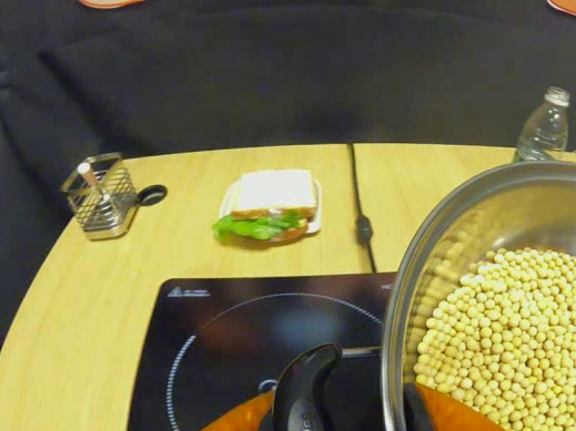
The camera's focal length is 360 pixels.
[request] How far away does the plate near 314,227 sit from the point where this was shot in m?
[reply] 0.448
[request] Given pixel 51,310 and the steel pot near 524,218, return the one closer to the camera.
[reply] steel pot near 524,218
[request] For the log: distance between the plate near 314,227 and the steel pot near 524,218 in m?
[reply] 0.279
